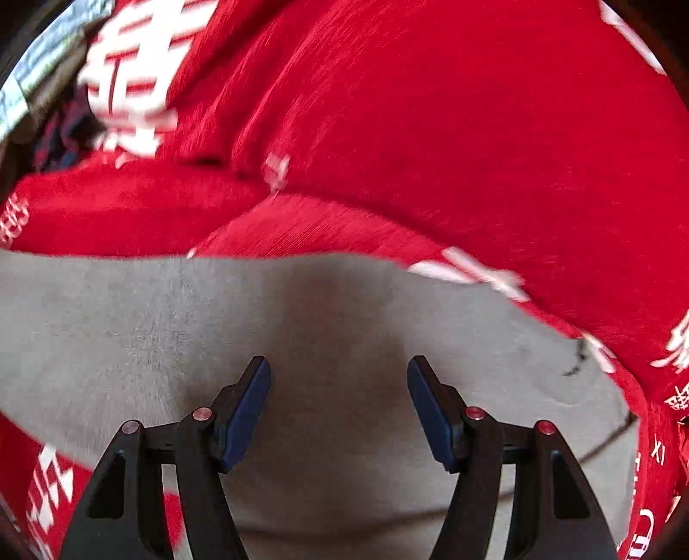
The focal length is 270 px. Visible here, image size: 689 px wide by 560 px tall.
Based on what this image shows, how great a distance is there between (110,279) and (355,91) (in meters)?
0.23

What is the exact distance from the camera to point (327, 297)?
6.04 inches

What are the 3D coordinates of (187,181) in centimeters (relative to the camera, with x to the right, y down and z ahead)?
(-15.8, -11.9, 22.9)

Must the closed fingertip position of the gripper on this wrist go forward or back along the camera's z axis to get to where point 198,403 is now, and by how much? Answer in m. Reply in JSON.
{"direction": "back", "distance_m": 0.021}

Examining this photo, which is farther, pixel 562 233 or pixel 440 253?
pixel 440 253

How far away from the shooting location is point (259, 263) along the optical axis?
165 millimetres

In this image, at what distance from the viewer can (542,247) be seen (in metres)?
0.16

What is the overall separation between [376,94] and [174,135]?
225 mm

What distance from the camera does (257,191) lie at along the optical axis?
0.892 feet

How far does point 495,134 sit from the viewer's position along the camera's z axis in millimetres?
126

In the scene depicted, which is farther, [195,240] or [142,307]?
[195,240]

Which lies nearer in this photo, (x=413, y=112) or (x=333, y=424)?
(x=333, y=424)

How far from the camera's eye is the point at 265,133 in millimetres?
207

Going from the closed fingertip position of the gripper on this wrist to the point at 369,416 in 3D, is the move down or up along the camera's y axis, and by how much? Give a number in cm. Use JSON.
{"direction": "down", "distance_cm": 2.4}

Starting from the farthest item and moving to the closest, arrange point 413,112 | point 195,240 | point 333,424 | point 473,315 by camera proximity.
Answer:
1. point 195,240
2. point 473,315
3. point 413,112
4. point 333,424

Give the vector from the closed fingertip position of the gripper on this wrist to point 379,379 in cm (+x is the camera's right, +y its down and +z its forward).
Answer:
(2.1, 0.8, 0.3)

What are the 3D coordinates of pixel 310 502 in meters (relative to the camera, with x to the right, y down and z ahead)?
(-0.013, 0.095, 0.093)

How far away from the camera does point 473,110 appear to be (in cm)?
12.3

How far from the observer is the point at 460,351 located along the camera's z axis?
154 mm

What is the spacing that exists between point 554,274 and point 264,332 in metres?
0.23

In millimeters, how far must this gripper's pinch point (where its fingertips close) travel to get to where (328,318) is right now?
30

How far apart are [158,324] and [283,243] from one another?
11.2 cm

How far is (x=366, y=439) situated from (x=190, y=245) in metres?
0.20

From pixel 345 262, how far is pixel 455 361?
9.5 centimetres

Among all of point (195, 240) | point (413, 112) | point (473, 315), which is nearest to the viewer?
point (413, 112)

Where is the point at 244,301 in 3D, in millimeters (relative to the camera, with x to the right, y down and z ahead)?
(-54, 4, 148)

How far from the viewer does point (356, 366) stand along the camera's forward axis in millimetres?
134
